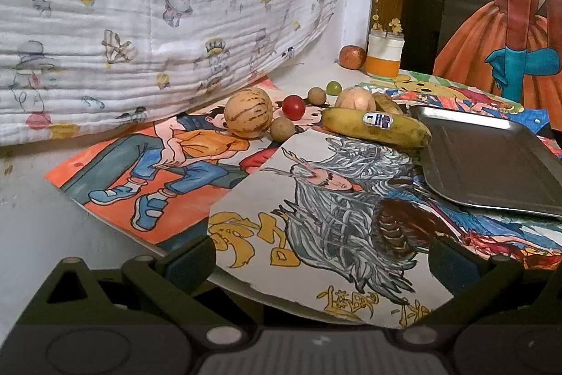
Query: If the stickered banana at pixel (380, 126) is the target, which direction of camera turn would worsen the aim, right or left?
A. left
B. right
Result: A.
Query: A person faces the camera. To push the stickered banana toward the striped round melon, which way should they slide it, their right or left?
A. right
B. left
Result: A.
